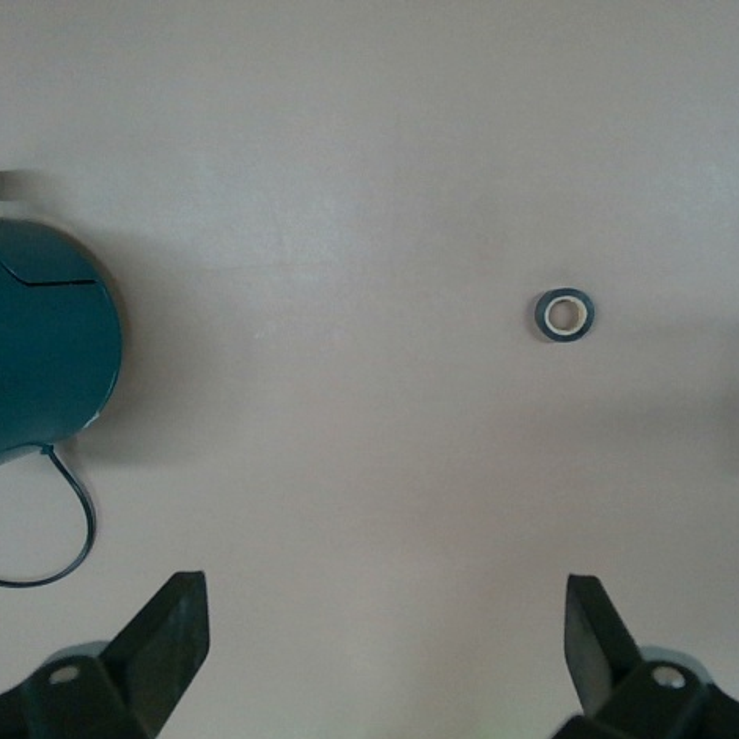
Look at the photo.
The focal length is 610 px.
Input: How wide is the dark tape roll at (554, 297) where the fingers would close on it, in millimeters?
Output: ~56 millimeters
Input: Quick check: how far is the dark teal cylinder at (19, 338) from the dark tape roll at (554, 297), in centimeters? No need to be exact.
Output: ~46 centimeters
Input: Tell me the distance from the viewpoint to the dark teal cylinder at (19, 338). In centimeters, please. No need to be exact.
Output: ~48 centimeters
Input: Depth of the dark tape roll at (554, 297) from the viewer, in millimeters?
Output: ~589 millimeters
